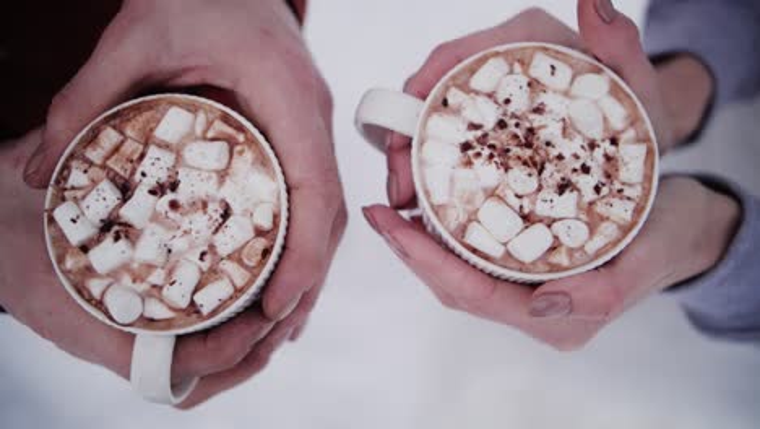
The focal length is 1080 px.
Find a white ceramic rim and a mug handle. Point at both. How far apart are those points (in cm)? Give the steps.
White ceramic rim: at (483, 260), depth ≈ 43.3 cm
Mug handle: at (387, 114), depth ≈ 44.3 cm
Offset across the image ≈ 7.0 cm
Depth offset = 44.3 − 43.3 = 1.0 cm
Distance = √(offset across the image² + depth offset²) = √(7.0² + 1.0²) = 7.1 cm
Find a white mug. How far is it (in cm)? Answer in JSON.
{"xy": [161, 342], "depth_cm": 42.5}
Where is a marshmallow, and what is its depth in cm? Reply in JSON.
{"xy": [181, 285], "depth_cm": 42.8}
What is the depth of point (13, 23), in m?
0.57
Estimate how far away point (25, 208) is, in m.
0.50
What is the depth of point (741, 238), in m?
0.51
